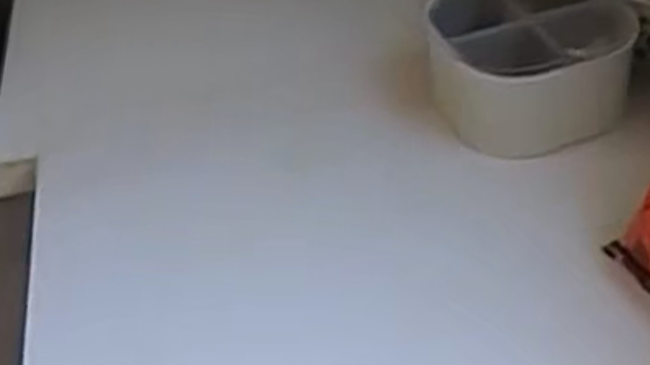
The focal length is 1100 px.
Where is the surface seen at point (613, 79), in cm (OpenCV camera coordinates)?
(21.1, -7.5, 79.1)

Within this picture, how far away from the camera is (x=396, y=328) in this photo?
905 mm

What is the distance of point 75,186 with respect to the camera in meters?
0.88

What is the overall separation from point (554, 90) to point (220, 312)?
0.34 m

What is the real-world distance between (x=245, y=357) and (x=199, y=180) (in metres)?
0.16

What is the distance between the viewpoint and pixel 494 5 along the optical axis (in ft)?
2.79

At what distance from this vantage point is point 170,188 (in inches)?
35.50

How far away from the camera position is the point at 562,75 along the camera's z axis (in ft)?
2.50

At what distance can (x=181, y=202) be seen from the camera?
905 mm

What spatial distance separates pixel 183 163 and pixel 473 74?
0.919ft

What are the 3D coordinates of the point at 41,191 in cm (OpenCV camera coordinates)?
(-22.3, 0.6, 89.3)

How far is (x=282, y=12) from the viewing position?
3.983ft

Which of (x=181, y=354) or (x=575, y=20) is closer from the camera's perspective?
(x=575, y=20)

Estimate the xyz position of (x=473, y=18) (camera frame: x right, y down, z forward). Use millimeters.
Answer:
(116, -128, 855)

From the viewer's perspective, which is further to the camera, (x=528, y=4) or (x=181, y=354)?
(x=181, y=354)

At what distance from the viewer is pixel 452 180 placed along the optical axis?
82.1cm

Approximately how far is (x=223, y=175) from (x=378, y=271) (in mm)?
146

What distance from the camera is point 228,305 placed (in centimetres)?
93.8

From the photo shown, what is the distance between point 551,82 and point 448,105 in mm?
82

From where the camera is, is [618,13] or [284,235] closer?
[618,13]

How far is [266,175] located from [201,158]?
66 mm
